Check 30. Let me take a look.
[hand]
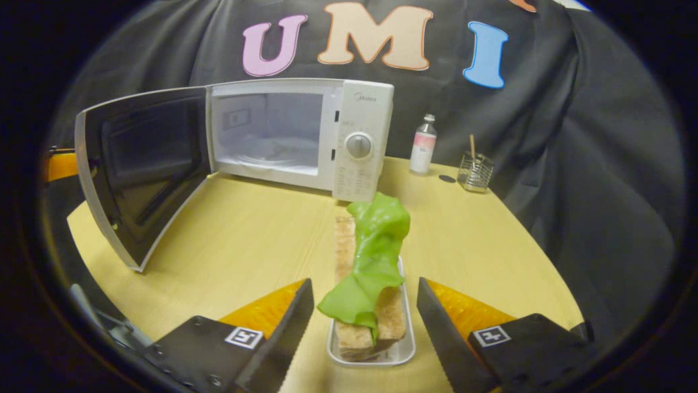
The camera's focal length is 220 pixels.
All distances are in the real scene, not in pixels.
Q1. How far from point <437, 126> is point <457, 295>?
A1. 665 millimetres

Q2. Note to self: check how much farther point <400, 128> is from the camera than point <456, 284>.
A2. 409 millimetres

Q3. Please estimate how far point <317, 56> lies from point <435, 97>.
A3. 414 millimetres

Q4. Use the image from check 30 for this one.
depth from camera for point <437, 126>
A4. 635 millimetres

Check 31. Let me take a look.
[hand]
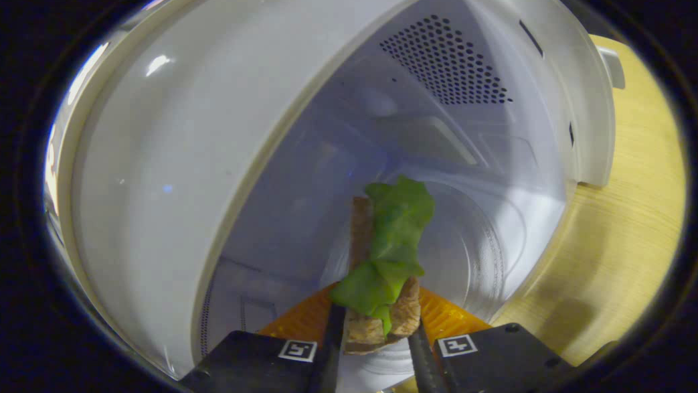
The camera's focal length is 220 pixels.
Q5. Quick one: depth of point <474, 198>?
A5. 173 millimetres

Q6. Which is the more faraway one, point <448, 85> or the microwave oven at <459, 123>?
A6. the microwave oven at <459, 123>

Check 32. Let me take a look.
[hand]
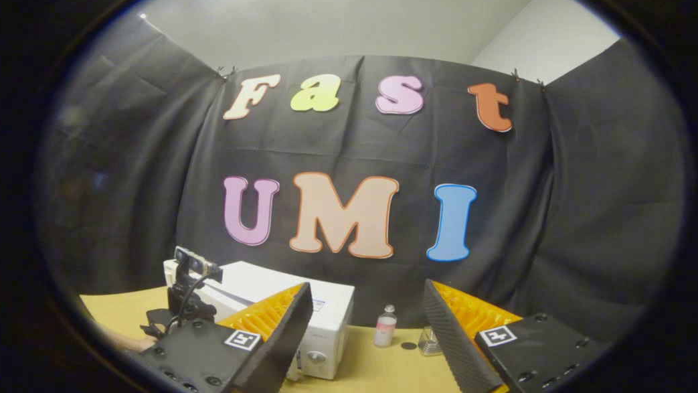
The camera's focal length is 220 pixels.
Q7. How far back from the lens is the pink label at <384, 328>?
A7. 544 millimetres

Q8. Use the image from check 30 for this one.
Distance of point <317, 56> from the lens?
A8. 551 millimetres

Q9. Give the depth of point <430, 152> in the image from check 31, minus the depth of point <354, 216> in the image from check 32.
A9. -521 millimetres

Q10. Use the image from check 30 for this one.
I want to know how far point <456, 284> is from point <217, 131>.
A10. 591 millimetres

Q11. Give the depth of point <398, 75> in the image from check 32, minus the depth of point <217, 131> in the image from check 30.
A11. 339 millimetres

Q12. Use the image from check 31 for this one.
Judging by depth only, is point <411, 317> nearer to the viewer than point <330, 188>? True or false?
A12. true

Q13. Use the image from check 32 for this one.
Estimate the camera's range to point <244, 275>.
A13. 566 millimetres

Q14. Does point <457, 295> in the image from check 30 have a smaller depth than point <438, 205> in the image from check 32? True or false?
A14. true

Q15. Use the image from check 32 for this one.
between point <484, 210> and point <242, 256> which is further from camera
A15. point <242, 256>

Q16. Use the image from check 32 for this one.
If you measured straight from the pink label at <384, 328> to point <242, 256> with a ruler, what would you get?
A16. 605 millimetres

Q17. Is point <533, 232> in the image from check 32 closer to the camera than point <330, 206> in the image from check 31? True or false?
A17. false

